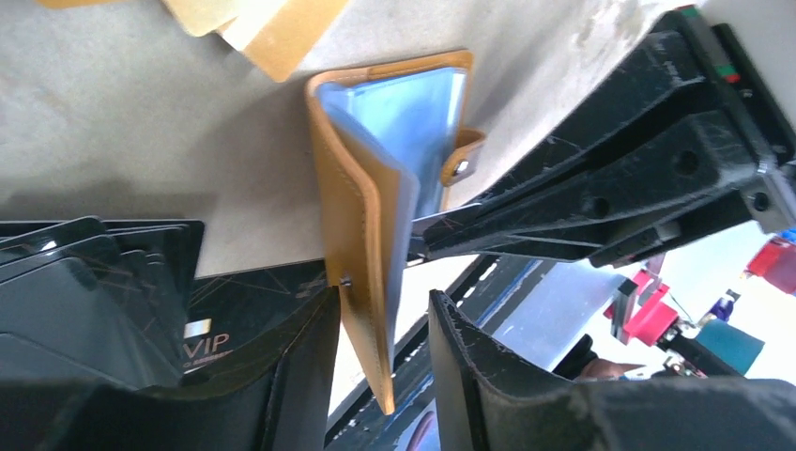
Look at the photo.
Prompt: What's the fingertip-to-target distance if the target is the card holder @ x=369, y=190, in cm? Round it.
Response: 5 cm

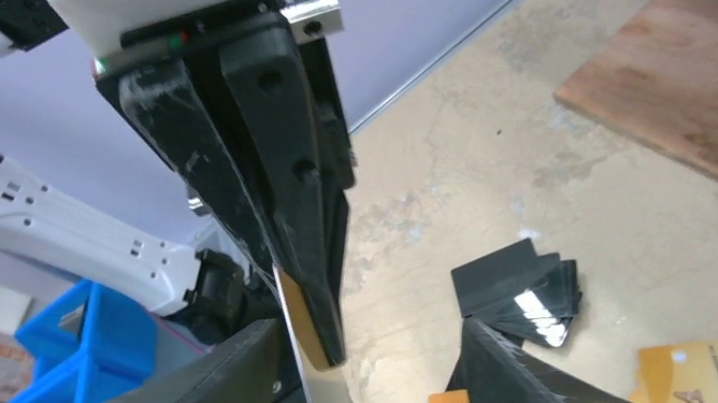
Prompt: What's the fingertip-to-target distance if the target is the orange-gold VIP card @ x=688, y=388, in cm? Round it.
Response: 29 cm

